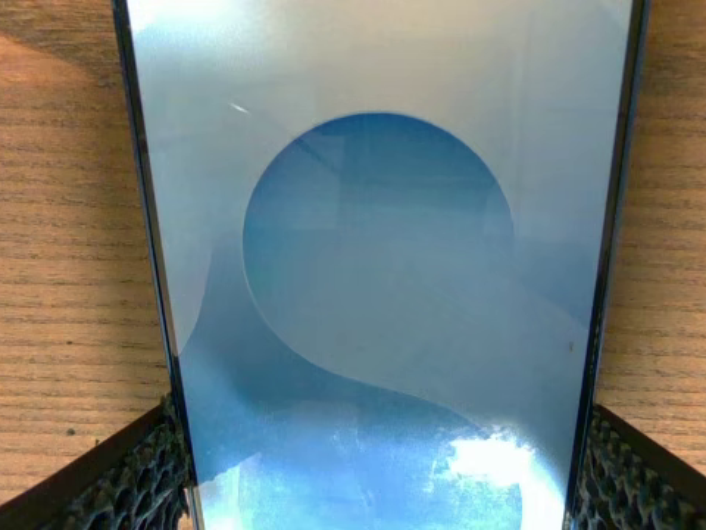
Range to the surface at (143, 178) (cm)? Its depth is about 8.3 cm.
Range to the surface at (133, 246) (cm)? The surface at (133, 246) sits about 9.1 cm away.
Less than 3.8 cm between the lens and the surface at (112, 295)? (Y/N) N
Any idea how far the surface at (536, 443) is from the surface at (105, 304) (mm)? Approximately 87 mm.
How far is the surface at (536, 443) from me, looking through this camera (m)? Maybe 0.089 m.
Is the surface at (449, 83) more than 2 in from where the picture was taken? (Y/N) Y
